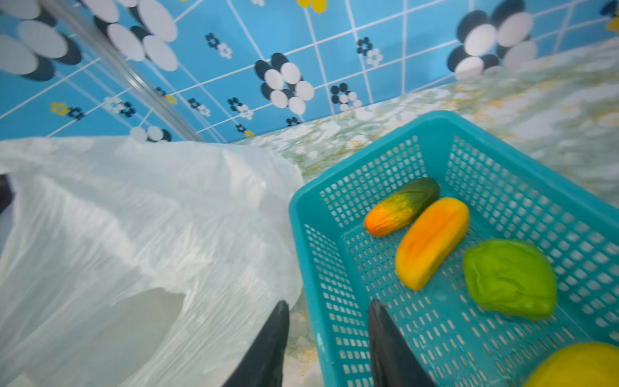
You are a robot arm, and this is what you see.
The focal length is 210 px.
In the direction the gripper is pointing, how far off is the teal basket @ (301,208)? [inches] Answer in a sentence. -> The forward distance from the fingertips along the gripper's pointing direction to the teal basket @ (301,208) is 8.3 in.
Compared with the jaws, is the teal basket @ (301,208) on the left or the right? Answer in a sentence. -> To center on the teal basket @ (301,208), the arm must translate left.
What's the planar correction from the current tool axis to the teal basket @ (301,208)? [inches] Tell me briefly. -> It's 1.3 in to the left and 3.2 in down.
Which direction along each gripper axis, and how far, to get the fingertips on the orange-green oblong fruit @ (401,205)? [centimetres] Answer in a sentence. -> Go 11.1 cm to the right, 7.4 cm down and 20.4 cm forward.
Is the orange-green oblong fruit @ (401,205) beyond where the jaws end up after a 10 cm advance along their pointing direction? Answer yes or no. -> Yes.
